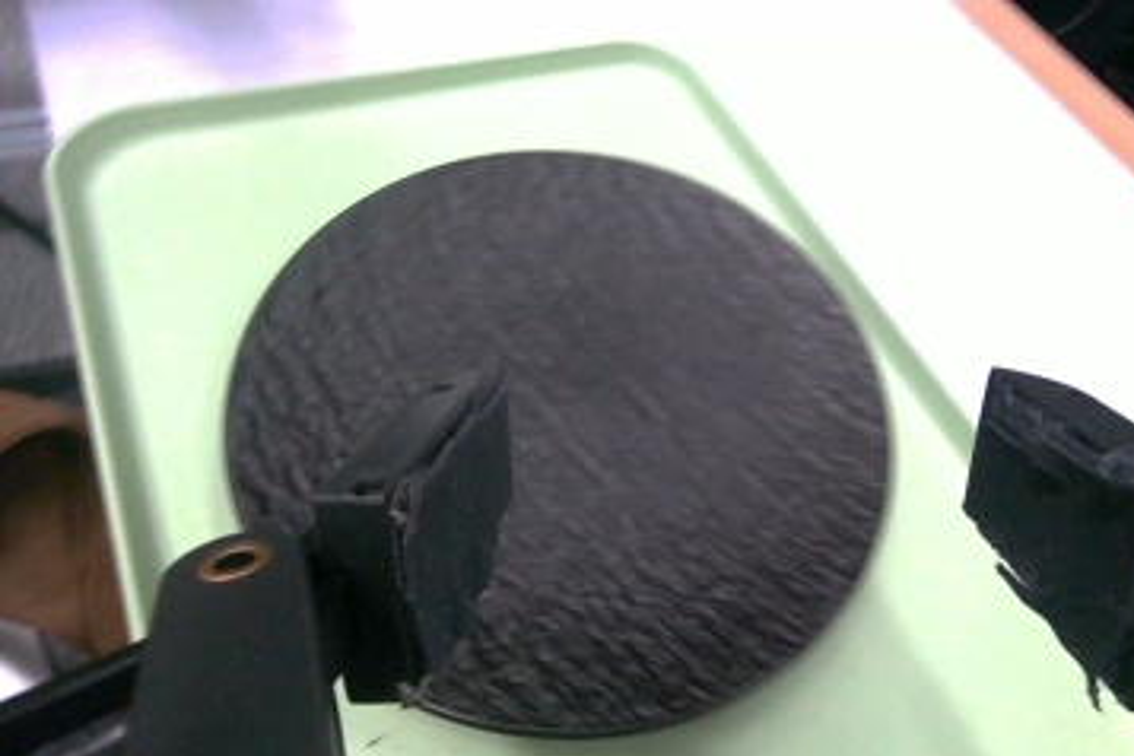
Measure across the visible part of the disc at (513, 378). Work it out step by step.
Actual size ~ 20.6 cm
Edges: (350, 209), (787, 661)
Size in the image = sqrt((787 - 350)**2 + (661 - 209)**2) = 629 px
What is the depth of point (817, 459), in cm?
23.2
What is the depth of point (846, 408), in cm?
24.3
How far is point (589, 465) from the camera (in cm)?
22.0
